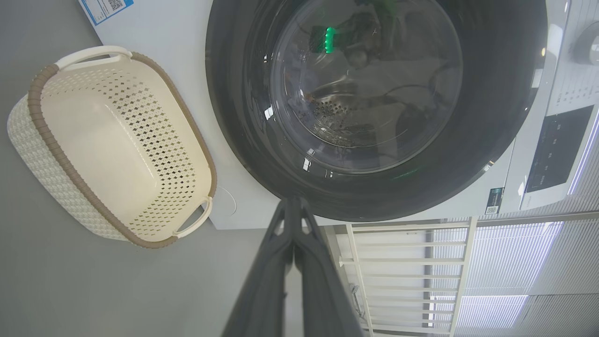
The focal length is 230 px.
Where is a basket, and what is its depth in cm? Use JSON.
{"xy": [106, 139], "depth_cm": 40.5}
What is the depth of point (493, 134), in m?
0.304
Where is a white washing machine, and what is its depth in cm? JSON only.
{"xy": [402, 110], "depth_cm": 36.2}
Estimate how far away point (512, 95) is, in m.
0.276
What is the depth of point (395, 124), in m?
0.376
